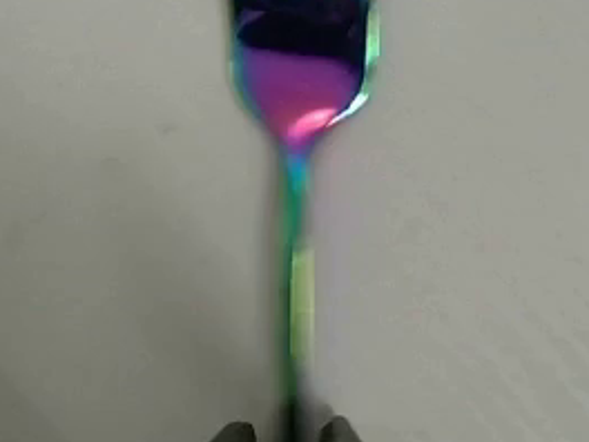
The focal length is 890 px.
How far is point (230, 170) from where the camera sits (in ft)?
0.495

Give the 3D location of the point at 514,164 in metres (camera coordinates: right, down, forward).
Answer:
(0.035, -0.009, 0.141)

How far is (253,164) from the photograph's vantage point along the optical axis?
0.150 metres

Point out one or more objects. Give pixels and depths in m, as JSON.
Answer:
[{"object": "iridescent fork", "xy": [297, 34], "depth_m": 0.146}]

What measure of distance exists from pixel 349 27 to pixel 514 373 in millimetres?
61

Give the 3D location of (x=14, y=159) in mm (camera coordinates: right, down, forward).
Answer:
(-49, -10, 159)

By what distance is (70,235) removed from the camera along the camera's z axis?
0.157m

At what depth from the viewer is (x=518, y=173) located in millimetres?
141

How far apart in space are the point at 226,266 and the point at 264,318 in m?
0.011

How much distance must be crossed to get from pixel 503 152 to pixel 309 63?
0.034 metres

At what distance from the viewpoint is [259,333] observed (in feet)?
0.492

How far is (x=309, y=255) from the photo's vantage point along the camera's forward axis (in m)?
0.148

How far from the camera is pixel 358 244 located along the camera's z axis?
0.146 m

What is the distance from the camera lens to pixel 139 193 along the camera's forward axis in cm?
15.4
